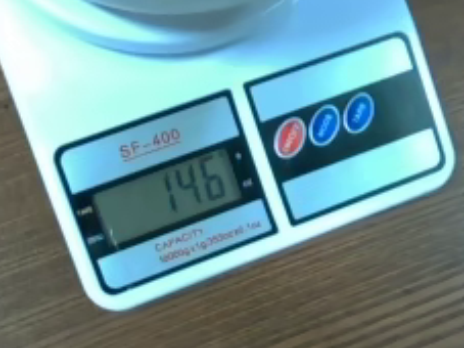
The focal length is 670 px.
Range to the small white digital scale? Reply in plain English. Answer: Seen from the camera, the small white digital scale lies at a depth of 24.2 centimeters.
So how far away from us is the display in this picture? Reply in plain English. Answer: Looking through the camera, the display is about 24.0 centimeters away.
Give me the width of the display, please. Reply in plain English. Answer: The width of the display is 2.0 centimeters.
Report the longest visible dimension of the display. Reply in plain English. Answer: End to end, the display spans about 5.0 centimeters.
